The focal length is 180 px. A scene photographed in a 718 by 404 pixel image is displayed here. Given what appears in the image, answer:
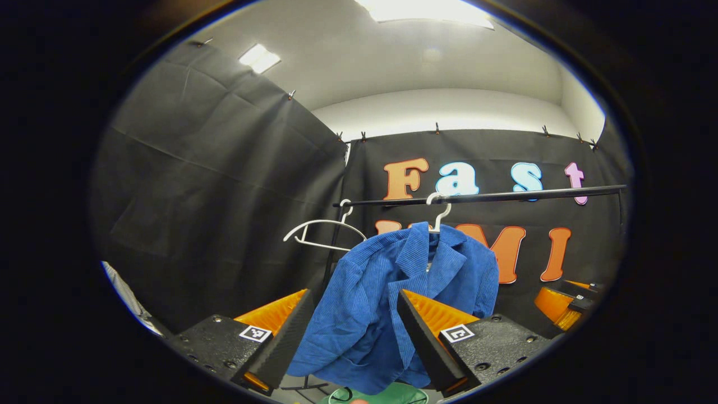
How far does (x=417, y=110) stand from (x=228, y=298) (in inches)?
101.95

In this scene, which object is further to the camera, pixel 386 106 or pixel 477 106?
pixel 386 106

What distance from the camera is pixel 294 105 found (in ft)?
2.887

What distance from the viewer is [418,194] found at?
3.188 ft

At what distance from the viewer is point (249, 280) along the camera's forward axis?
2.030 feet

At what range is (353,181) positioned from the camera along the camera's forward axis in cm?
129.7

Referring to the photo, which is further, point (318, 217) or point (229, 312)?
point (318, 217)

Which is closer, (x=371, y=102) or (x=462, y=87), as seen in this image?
(x=462, y=87)

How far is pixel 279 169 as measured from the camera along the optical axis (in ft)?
2.700

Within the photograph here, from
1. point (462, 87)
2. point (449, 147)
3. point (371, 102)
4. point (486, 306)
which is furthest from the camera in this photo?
point (371, 102)

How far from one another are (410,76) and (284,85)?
77.57 inches

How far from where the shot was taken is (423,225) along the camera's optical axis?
13.87 inches

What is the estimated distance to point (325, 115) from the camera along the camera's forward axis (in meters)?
2.823

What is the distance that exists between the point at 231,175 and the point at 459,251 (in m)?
0.807

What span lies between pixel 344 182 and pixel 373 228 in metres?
0.503

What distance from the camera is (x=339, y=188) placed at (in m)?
1.321

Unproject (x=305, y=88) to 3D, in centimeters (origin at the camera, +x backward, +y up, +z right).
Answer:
(-224.1, 213.0, -85.5)

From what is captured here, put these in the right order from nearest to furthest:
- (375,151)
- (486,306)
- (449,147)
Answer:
1. (486,306)
2. (449,147)
3. (375,151)

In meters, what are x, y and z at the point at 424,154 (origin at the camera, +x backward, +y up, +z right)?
(-1.045, 0.362, 0.419)

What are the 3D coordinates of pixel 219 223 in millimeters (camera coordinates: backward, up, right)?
(-531, -84, -531)

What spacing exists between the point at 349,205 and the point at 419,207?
1.593 feet

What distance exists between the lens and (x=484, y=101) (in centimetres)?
152.7

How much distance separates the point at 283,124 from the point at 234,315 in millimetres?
1098
